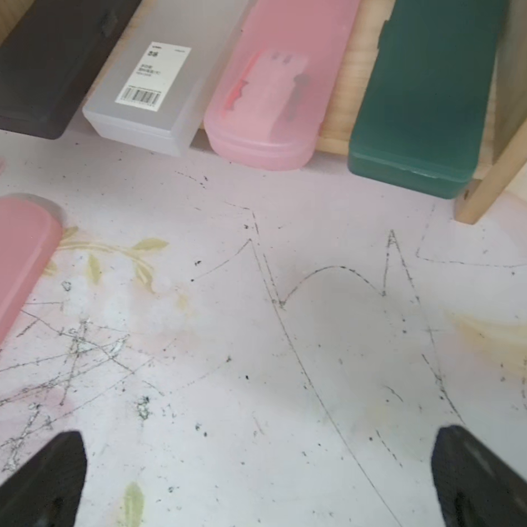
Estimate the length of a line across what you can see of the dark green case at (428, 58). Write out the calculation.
Physical size ≈ 6.9 cm
Edge pixels: (378, 45), (491, 76)
Size in the image = √((491 - 378)² + (76 - 45)²) = 117 px
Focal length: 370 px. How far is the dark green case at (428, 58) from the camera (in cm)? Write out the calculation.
Depth = focal length · physical size / size in the image = 370 · 6.9 / 117 = 21.8 cm
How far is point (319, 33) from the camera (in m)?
0.26
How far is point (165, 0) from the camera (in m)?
0.29
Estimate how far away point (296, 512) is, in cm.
21.6
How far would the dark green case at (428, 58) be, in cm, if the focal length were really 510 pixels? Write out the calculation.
Depth = focal length · physical size / size in the image = 510 · 6.9 / 117 = 30.1 cm
